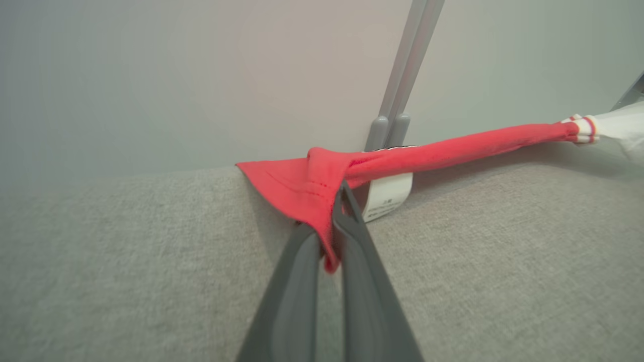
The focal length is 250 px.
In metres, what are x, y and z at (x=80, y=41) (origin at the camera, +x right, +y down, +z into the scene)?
(-0.319, -0.174, 0.303)

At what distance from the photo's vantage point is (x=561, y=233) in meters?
0.154

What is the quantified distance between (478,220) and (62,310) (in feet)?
0.684

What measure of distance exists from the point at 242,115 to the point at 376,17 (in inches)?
10.99

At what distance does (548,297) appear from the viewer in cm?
11.4

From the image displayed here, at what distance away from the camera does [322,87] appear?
44.7 cm

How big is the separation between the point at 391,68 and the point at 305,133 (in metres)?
0.207

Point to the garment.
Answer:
(453,149)

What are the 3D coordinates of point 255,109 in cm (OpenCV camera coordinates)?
(-11.8, -11.4, 43.8)

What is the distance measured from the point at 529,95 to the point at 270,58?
2.196ft

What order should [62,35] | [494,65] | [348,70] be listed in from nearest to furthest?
[62,35], [348,70], [494,65]

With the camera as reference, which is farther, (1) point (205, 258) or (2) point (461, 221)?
(2) point (461, 221)

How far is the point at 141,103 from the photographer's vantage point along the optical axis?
37.4 centimetres

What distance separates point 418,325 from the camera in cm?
9.7

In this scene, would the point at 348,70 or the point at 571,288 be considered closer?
the point at 571,288

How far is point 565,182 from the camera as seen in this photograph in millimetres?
210

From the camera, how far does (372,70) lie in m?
0.453

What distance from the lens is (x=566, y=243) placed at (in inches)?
5.78
